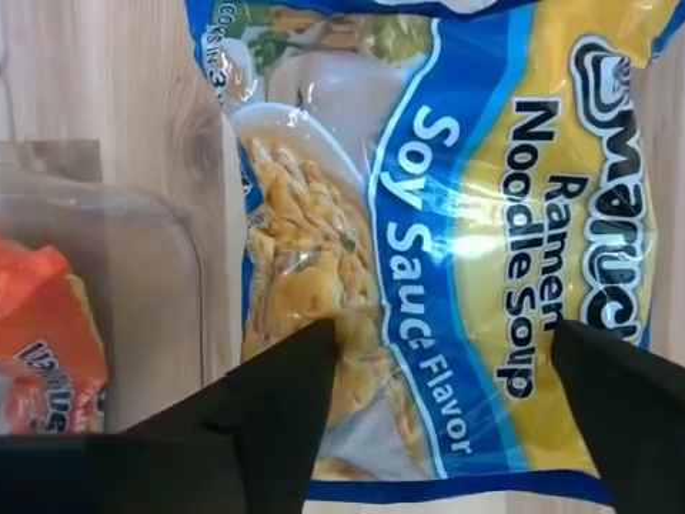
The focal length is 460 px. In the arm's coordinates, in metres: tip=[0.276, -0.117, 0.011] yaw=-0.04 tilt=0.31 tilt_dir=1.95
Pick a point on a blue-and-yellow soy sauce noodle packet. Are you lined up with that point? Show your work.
Blue-and-yellow soy sauce noodle packet: pixel (443, 244)
Where the gripper would land: (448, 342)
Error right in the image ≈ -0.001 m
Error up in the image ≈ 0.024 m
Image right, in the arm's axes = (cos(yaw), sin(yaw)) = (cos(-0.04), sin(-0.04)) = (0.999, -0.040)
Image up, in the arm's axes = (-sin(yaw), cos(yaw)) = (0.040, 0.999)
Move = error right · image right + error up · image up = -0.001 · (0.999, -0.040) + 0.024 · (0.040, 0.999) = (0.000, 0.024) m
Goal = tip + move = (0.276, -0.117) + (0.000, 0.024) = (0.276, -0.093) m
Distance to move = √(0.000² + 0.024²) = 0.024 m
Lined up (within 0.02 m)? 0.024 ≥ 0.02, so no
